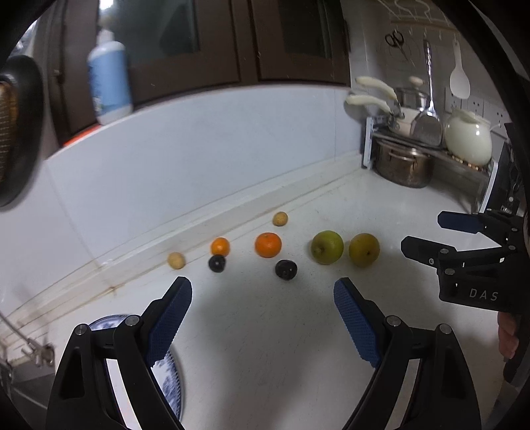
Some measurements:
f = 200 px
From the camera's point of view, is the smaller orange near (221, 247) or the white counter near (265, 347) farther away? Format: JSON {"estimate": "smaller orange"}
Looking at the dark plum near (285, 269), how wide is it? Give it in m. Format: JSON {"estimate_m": 0.030}
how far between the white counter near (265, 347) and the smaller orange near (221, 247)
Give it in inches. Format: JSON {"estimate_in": 6.6}
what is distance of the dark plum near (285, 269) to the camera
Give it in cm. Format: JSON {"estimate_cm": 26.7}
